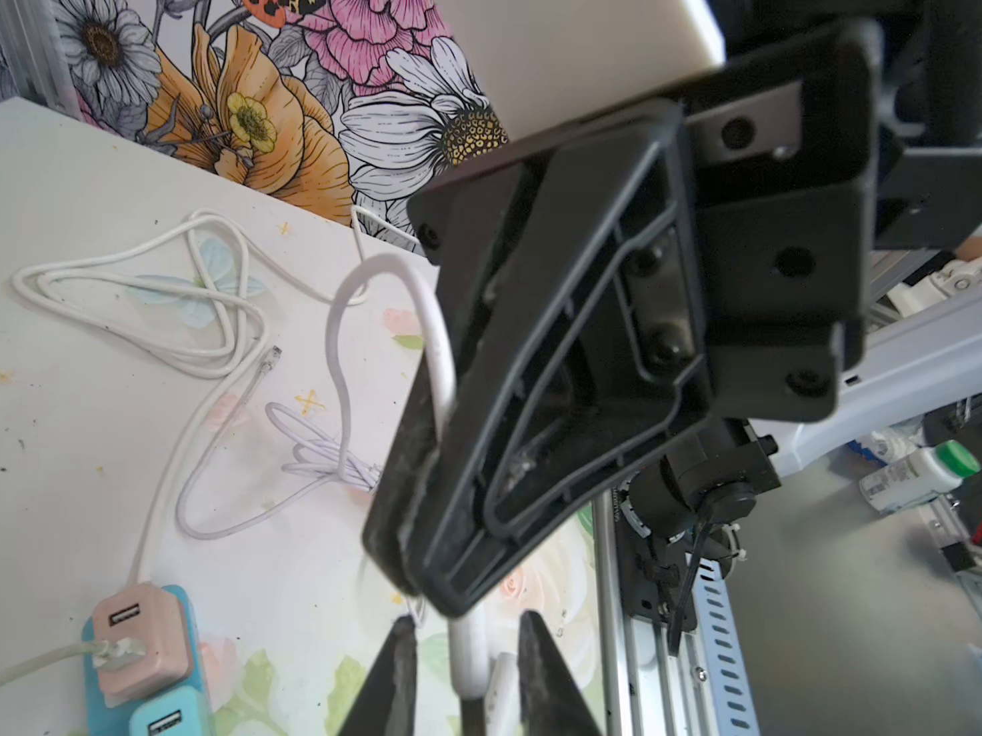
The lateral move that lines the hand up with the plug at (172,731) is 5.2 inches left.
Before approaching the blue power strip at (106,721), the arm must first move 7.2 inches left and 6.0 inches down.
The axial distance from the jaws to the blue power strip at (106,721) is 2.6 inches.
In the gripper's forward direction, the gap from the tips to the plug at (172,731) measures 2.0 inches.
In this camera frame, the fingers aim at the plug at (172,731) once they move down.
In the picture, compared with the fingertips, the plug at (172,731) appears lower.
